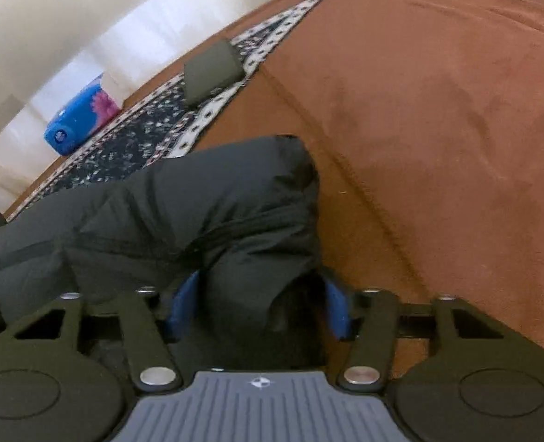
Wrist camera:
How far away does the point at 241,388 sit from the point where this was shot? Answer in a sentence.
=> By my estimate, the point at 241,388 is 2.2 in from the camera.
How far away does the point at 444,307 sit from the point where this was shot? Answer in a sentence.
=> By my estimate, the point at 444,307 is 3.2 in from the camera.
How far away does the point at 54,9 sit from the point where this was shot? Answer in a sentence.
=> By my estimate, the point at 54,9 is 13.9 in from the camera.
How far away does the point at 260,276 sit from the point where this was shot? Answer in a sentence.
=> By my estimate, the point at 260,276 is 4.6 in from the camera.
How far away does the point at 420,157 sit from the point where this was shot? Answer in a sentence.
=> By my estimate, the point at 420,157 is 6.4 in from the camera.
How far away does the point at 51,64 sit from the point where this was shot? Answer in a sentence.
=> By my estimate, the point at 51,64 is 16.0 in from the camera.
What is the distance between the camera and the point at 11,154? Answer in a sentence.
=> The z-distance from the camera to the point at 11,154 is 18.4 in.
